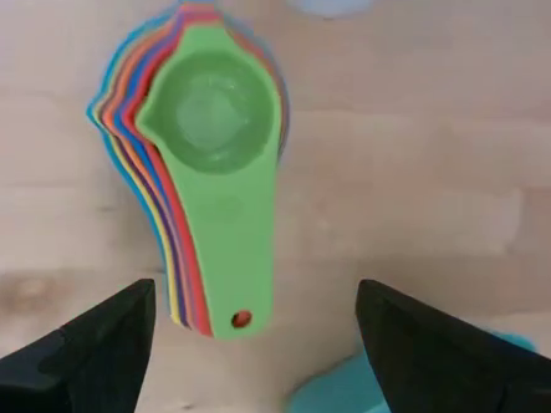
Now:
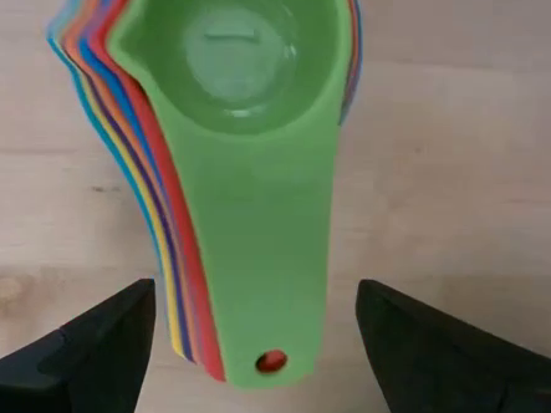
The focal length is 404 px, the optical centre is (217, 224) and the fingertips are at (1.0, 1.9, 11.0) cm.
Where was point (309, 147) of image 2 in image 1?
[256, 179]
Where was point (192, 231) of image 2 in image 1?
[191, 240]
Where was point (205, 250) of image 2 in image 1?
[200, 252]
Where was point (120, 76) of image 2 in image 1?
[142, 140]
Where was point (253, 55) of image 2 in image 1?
[221, 122]
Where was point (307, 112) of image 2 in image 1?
[256, 159]
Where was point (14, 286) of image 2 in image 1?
[39, 286]
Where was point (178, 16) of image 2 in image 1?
[174, 99]
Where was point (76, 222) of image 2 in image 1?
[87, 235]
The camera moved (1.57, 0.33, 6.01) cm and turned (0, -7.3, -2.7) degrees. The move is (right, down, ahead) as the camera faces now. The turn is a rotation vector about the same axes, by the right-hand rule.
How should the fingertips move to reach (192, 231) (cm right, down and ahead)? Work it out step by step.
Match in image 1: (191, 240)
Lens distortion: small
Corrected for the turn = (191, 240) rotated by (0, 7.3, 2.7) degrees = (242, 240)
Shift in x = 242 − 192 = 50 px
Pixels from centre = 242 − 217 = 25 px
Depth = (focal length × move right − pixels from centre × move ahead) ÷ shift = (404 × 1.57 − 25 × 6.01) ÷ 50 = (634.28 − 150.25) ÷ 50 = 484.03 ÷ 50 = 9.7 cm
Right of the camera = (x − centre x) × depth ÷ focal length = (192 − 217) × 9.7 ÷ 404 = -0.6 cm
Down from the camera = (y − centre y) × depth ÷ focal length = (231 − 224) × 9.7 ÷ 404 = 0.2 cm
Offset = (right, down, depth) − fingertips = (-0.6, 0.2, 9.7) − (1.0, 1.9, 11.0) = (-1.6, -1.7, -1.3) cm
Would the fingertips close on that exact spot? no
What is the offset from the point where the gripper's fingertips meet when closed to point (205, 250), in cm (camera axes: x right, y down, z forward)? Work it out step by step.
Match in image 1: (200, 252)
Lens distortion: small
Corrected for the turn = (200, 252) rotated by (0, 7.3, 2.7) degrees = (250, 252)
Shift in x = 250 − 205 = 45 px
Pixels from centre = 250 − 217 = 33 px
Depth = (focal length × move right − pixels from centre × move ahead) ÷ shift = (404 × 1.57 − 33 × 6.01) ÷ 45 = (634.28 − 198.33) ÷ 45 = 435.95 ÷ 45 = 9.7 cm
Right of the camera = (x − centre x) × depth ÷ focal length = (205 − 217) × 9.7 ÷ 404 = -0.3 cm
Down from the camera = (y − centre y) × depth ÷ focal length = (250 − 224) × 9.7 ÷ 404 = 0.6 cm
Offset = (right, down, depth) − fingertips = (-0.3, 0.6, 9.7) − (1.0, 1.9, 11.0) = (-1.3, -1.3, -1.3) cm
Would the fingertips close on that exact spot? maybe
